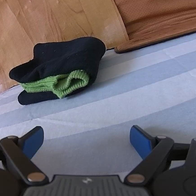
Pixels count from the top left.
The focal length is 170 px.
Tell me how far it is between the spot at pixel (14,121) and the brown mat at (160,0). Reply in plain English.
Answer: As the crow flies, the spot at pixel (14,121) to the brown mat at (160,0) is 0.413 m.
What is the depth value of the spot at pixel (139,24)? Reply in plain English.
Answer: From the viewpoint of this photo, the spot at pixel (139,24) is 0.358 m away.
checking depth order, the brown mat at (160,0) or the spot at pixel (158,62) nearer the camera? Reply in plain English.
Answer: Between the brown mat at (160,0) and the spot at pixel (158,62), the one that comes first in depth is the spot at pixel (158,62).
